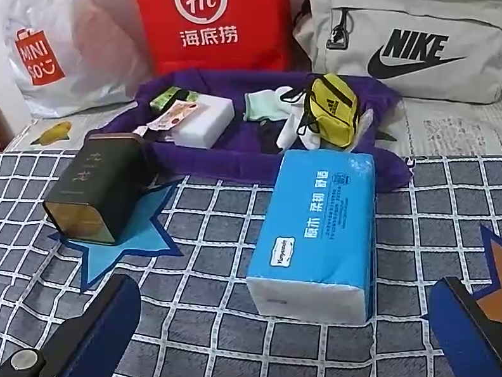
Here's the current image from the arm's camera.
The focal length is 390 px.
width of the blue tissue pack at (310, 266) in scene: 0.090 m
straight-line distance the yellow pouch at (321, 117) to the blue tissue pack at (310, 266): 0.198 m
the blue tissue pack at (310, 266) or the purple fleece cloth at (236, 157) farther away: The purple fleece cloth
